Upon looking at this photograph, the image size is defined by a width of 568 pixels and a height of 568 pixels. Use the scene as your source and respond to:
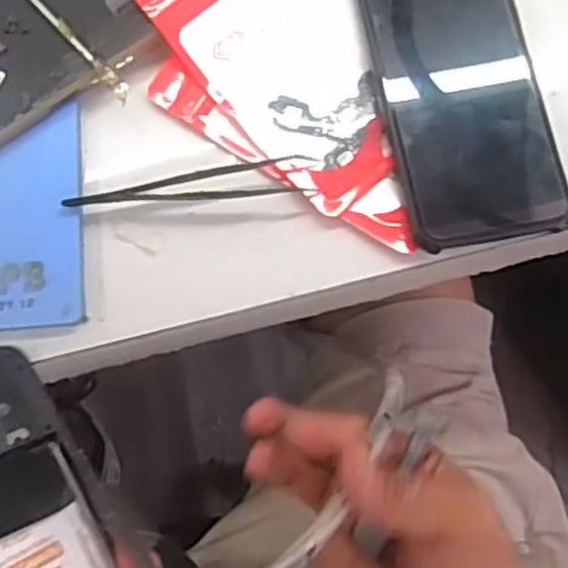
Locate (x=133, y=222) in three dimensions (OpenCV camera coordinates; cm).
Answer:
(-7.1, -3.0, 34.8)

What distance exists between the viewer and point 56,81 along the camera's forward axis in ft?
1.120

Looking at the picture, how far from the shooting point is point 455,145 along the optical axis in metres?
0.346

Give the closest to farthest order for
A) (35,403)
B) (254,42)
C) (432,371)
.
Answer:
(35,403) < (254,42) < (432,371)

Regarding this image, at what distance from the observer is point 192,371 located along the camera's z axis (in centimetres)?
107.1

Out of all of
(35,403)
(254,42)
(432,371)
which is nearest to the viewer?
(35,403)

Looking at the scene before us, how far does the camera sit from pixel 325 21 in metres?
0.366

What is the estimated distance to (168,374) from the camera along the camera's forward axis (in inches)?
41.85

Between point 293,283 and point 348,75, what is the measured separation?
0.351 feet

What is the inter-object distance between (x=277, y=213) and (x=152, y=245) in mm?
60

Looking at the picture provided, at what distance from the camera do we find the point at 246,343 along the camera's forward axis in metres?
1.081

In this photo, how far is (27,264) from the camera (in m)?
0.339

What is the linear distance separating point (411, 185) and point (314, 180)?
45 mm

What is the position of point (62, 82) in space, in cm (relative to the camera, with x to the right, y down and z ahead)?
(-10.4, -9.5, 34.1)

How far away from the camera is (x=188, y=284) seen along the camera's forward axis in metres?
0.349

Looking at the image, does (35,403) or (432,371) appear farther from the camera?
(432,371)

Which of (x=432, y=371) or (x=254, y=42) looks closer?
(x=254, y=42)

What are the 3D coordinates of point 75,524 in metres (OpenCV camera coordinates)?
(-0.084, 0.094, 0.311)

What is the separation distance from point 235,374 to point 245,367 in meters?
0.017

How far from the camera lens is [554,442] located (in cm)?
110.7

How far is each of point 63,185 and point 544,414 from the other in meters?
0.926

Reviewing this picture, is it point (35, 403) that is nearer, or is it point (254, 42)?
point (35, 403)

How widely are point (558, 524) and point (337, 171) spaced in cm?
36.0
